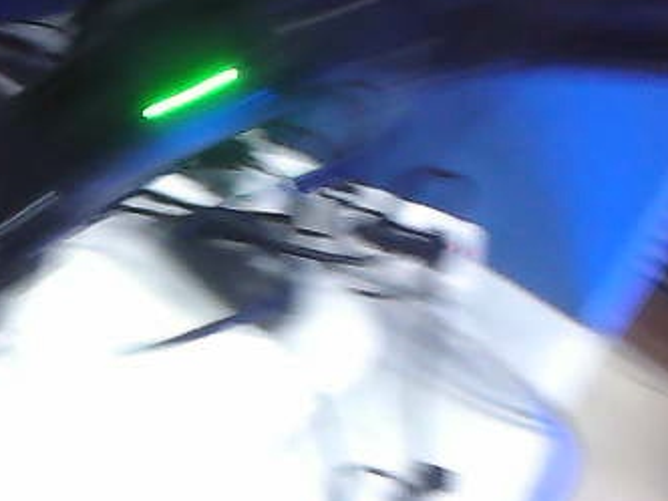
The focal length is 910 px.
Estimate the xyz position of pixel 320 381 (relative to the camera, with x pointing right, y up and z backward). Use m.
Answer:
(-0.008, -0.078, -0.554)

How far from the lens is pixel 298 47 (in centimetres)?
28.6

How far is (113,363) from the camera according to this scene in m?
0.51

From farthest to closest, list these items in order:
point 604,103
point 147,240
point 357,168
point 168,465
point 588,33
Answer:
point 357,168 > point 604,103 > point 147,240 > point 168,465 > point 588,33

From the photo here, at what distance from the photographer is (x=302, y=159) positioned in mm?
754

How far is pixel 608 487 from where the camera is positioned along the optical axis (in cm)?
167.4

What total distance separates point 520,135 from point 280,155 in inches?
7.57

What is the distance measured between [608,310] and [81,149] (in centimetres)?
53.6

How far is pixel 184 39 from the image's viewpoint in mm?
294

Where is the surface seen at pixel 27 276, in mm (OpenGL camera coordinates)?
(-114, -10, -336)

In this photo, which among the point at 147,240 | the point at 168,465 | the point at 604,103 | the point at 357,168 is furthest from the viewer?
the point at 357,168

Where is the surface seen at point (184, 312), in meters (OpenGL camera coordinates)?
(-0.092, -0.038, -0.558)

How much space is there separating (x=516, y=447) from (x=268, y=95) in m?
0.41

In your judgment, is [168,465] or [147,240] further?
[147,240]

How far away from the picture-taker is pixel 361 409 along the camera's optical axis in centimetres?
61.8

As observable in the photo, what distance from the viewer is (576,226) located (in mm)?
733

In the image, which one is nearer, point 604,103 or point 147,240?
point 147,240

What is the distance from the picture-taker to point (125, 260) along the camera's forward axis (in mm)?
574

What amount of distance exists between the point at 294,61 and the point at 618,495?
5.079 feet

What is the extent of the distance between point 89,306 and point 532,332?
36.7 cm

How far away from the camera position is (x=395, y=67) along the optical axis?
0.29 m

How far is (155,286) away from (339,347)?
0.12m

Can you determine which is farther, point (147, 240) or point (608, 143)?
point (608, 143)
